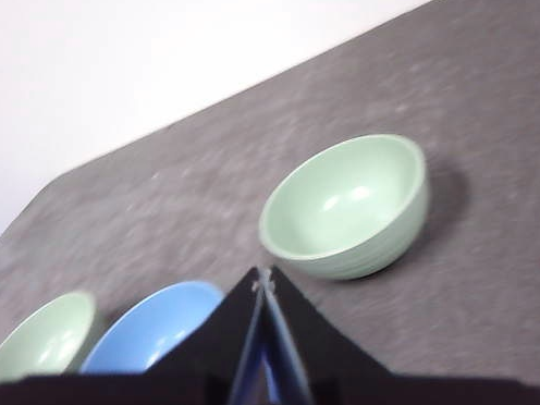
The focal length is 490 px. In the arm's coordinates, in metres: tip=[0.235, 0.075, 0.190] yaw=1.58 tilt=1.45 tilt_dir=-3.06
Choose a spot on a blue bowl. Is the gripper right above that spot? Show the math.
Blue bowl: pixel (163, 322)
Where the gripper would land: below the image
Gap right in the image: about -0.172 m
Gap up in the image: about 0.196 m
Image right, in the arm's axes = (cos(yaw), sin(yaw)) = (cos(1.58), sin(1.58)) = (-0.009, 1.000)
Image up, in the arm's axes = (-sin(yaw), cos(yaw)) = (-1.000, -0.009)
Move = gap right * image right + gap up * image up = -0.172 * (-0.009, 1.000) + 0.196 * (-1.000, -0.009) = (-0.194, -0.174) m
New position = tip + move = (0.235, 0.075) + (-0.194, -0.174) = (0.041, -0.099) m
Length of the move = sqrt((-0.194)^2 + (-0.174)^2) = 0.261 m
Lined up (within 0.02 m)? 0.261 >= 0.02, so no
